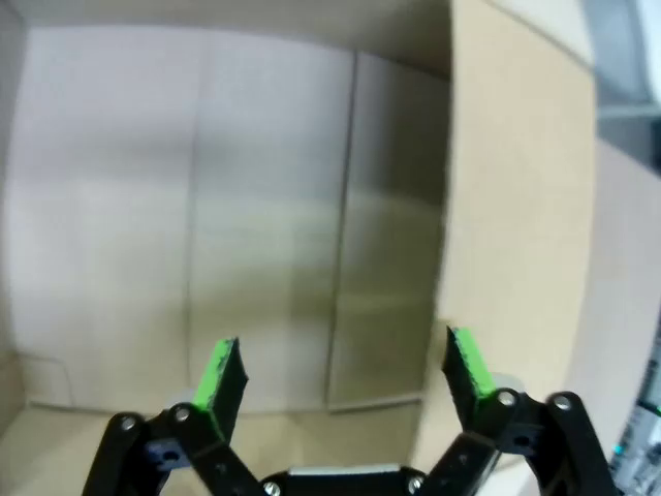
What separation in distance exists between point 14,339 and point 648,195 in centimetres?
70.2

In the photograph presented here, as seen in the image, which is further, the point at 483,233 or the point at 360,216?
the point at 360,216

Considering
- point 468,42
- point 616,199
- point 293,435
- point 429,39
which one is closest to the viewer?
point 468,42

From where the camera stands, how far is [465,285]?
148mm

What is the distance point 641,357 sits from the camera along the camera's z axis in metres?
0.448

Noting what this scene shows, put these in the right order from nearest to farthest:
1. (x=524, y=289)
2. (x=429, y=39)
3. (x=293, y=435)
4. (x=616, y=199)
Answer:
1. (x=524, y=289)
2. (x=429, y=39)
3. (x=293, y=435)
4. (x=616, y=199)

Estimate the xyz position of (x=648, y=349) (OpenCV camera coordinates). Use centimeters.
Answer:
(53.0, 15.4, 45.5)

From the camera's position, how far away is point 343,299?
0.247 meters

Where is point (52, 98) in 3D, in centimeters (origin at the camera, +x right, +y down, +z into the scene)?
(-16.8, -9.5, 16.8)

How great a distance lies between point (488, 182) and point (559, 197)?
0.056 meters

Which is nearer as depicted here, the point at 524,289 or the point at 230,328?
the point at 524,289

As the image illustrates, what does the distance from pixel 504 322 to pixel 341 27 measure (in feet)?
0.594

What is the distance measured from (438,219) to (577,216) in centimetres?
10.5

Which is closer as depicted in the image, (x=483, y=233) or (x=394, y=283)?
(x=483, y=233)

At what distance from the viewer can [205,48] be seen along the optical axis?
197mm

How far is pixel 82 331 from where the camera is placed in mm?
197

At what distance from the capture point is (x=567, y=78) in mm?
159

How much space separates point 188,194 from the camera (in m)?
0.209

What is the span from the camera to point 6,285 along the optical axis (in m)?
0.174

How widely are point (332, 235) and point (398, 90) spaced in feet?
0.359

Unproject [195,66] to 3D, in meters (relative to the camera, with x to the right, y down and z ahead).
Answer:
(-0.081, -0.115, 0.197)

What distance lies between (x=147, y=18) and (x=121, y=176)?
0.318 feet

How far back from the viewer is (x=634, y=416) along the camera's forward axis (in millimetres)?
1004
